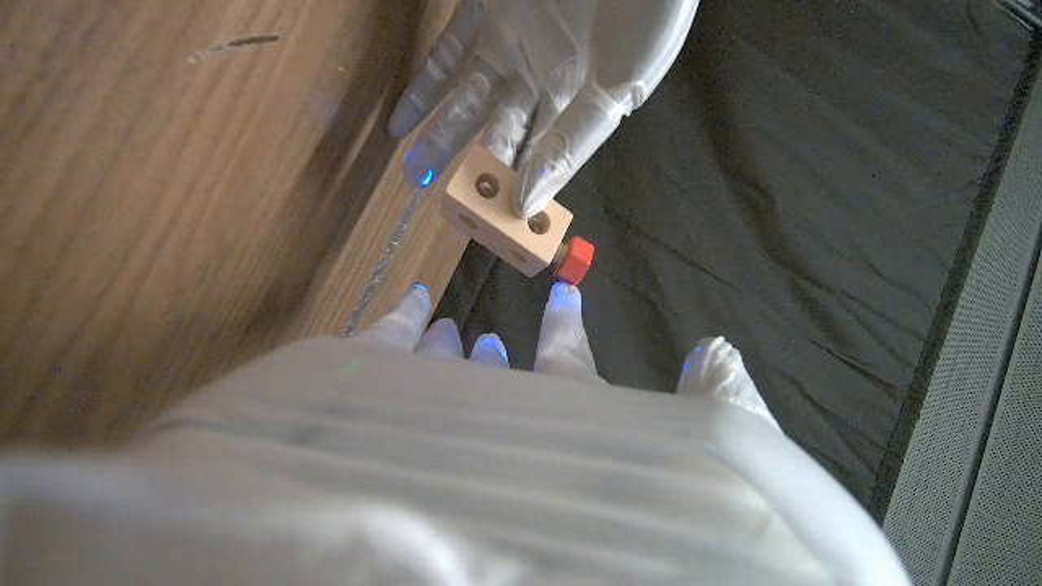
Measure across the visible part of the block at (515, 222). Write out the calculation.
Actual size ≈ 6.2 cm
Opposite edges: (450, 173), (555, 253)
Size in pixels = √((555 − 450)² + (253 − 173)²) = 132 px
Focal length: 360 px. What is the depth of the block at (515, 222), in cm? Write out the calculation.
Depth = focal length × actual size ÷ size in pixels = 360 × 6.2 ÷ 132 = 16.9 cm
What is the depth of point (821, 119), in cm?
66.9
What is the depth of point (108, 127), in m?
0.11
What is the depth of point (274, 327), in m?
0.22
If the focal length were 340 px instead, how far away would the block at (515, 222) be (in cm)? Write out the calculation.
Depth = focal length × actual size ÷ size in pixels = 340 × 6.2 ÷ 132 = 16.0 cm
